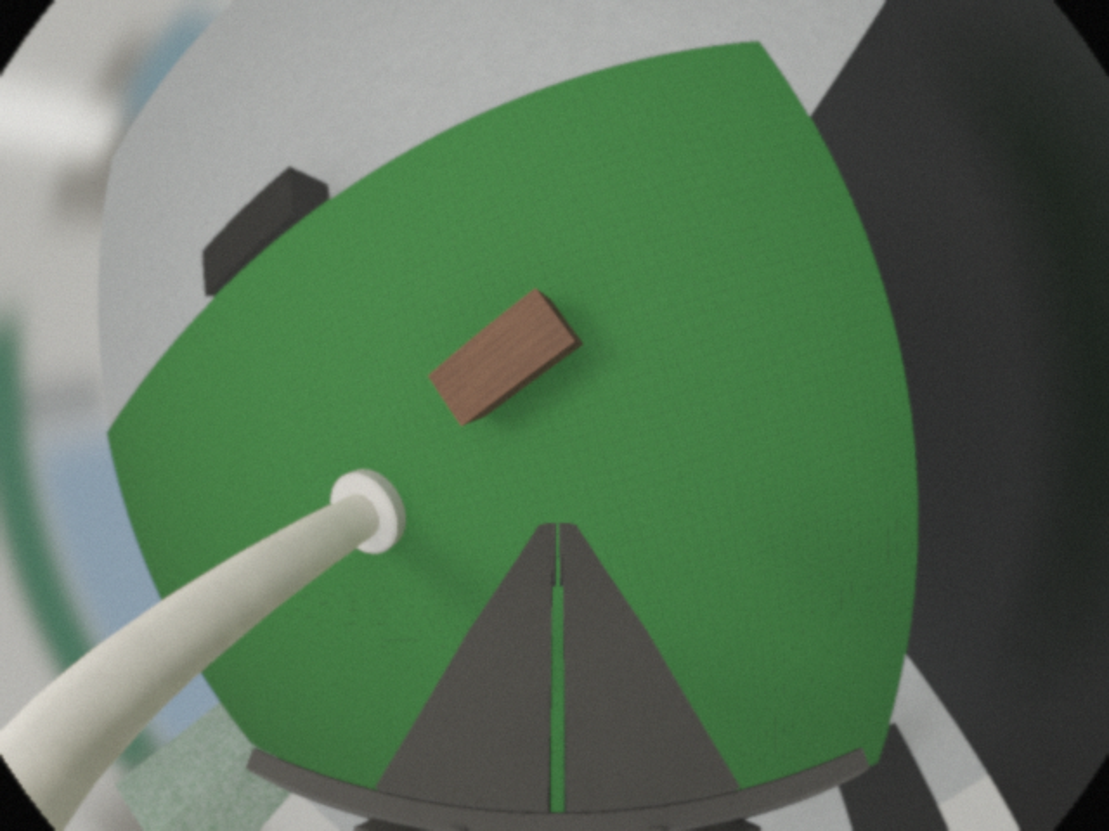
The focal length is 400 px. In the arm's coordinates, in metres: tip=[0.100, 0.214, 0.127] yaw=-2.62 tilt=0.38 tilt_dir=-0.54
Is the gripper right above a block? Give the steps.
Block: at (505, 357)
Going straight down, the gripper lands at: (606, 425)
Error right in the picture ~ -0.071 m
Error up in the picture ~ 0.058 m
Picture right, in the arm's axes = (cos(yaw), sin(yaw)) = (cos(-2.62), sin(-2.62)) = (-0.867, -0.498)
Picture up, in the arm's axes = (-sin(yaw), cos(yaw)) = (0.498, -0.867)
Move = error right * picture right + error up * picture up = -0.071 * (-0.867, -0.498) + 0.058 * (0.498, -0.867) = (0.090, -0.015) m
Goal = tip + move = (0.100, 0.214) + (0.090, -0.015) = (0.190, 0.199) m
Length of the move = sqrt(0.090**2 + (-0.015)**2) = 0.091 m
Lined up (within 0.02 m)? 0.091 >= 0.02, so no
